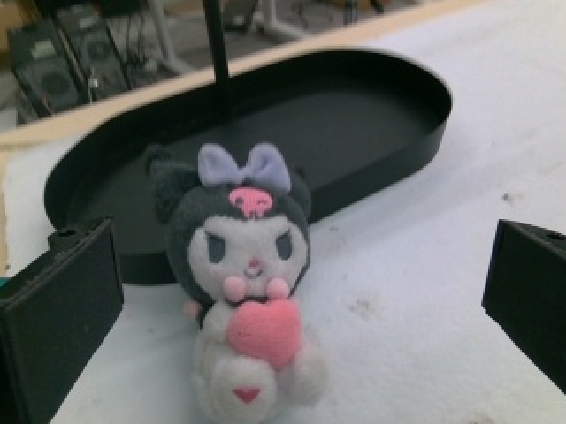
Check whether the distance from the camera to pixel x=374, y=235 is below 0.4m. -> yes
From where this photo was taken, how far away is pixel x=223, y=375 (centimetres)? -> 13.2
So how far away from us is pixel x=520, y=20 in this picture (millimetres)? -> 442
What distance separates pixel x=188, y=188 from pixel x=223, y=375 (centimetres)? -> 8.3
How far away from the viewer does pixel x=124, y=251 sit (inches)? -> 9.0
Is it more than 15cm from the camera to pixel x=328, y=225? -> yes
